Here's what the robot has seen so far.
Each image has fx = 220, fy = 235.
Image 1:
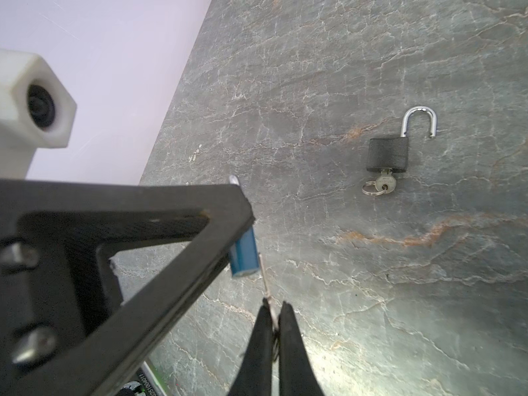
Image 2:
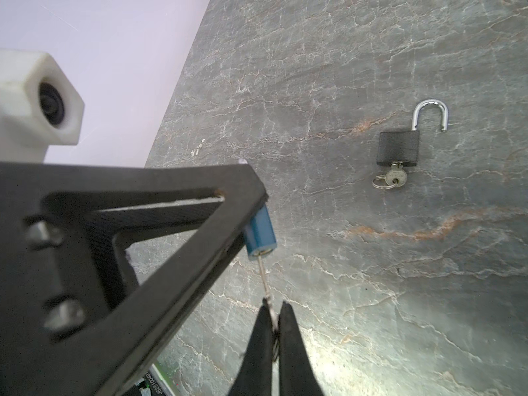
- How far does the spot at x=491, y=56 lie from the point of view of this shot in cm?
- 17.5 centimetres
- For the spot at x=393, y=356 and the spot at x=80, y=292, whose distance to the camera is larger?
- the spot at x=393, y=356
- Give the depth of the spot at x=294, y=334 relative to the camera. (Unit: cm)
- 7.2 centimetres
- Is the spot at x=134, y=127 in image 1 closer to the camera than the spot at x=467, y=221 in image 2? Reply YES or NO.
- NO
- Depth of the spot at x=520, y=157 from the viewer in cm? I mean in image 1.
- 15.0 centimetres
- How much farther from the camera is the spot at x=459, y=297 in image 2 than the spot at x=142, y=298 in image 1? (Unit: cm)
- 9.0 centimetres
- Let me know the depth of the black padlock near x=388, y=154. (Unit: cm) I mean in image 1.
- 19.1 centimetres
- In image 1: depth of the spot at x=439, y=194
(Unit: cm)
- 17.3 centimetres
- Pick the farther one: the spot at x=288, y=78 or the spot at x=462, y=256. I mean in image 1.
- the spot at x=288, y=78
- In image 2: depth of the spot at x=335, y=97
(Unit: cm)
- 25.1 centimetres
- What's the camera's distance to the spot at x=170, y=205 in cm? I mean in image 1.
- 7.8 centimetres
